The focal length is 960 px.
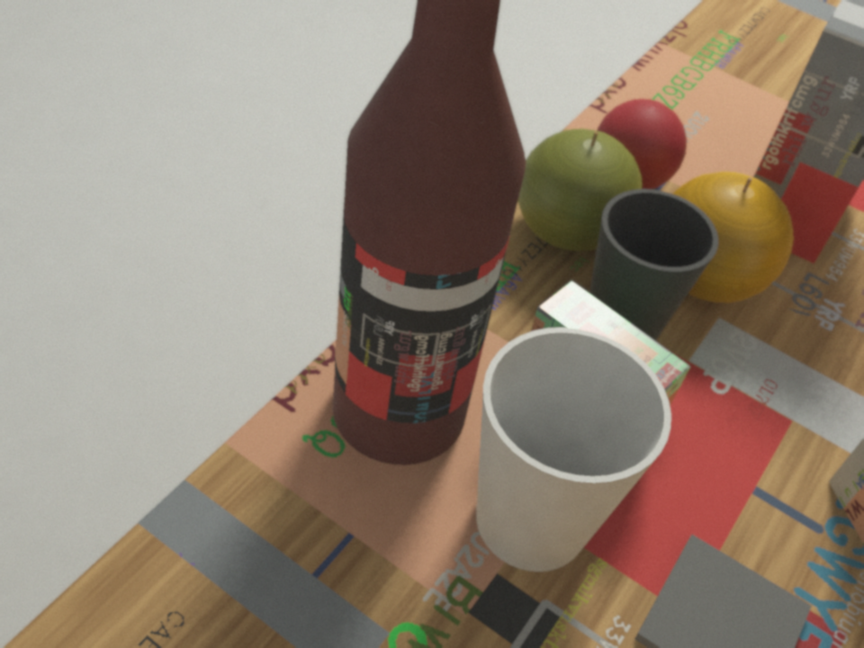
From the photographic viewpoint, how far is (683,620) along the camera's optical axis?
47.2 centimetres

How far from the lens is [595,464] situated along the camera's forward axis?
1.612 ft

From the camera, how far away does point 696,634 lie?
0.47 metres

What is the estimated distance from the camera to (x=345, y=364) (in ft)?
1.58

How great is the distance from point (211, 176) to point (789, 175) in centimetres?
111.1

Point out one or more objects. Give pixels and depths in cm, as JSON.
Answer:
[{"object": "tile", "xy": [720, 606], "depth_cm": 47.9}]

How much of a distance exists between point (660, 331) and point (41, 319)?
1.01 meters

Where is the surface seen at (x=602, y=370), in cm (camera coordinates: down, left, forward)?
(2.2, -8.2, 46.1)

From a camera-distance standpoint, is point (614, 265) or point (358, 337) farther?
point (614, 265)

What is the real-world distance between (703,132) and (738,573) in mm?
380

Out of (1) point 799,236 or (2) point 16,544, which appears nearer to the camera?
(1) point 799,236

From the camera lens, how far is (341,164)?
161.4cm

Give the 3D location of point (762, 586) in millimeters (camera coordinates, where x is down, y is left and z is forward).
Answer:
(134, -168, 489)

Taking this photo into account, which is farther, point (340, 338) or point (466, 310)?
point (340, 338)

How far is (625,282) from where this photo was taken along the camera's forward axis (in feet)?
1.77

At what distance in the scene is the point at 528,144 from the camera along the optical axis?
170.5 cm

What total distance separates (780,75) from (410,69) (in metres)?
0.55

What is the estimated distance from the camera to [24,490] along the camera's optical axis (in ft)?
3.81
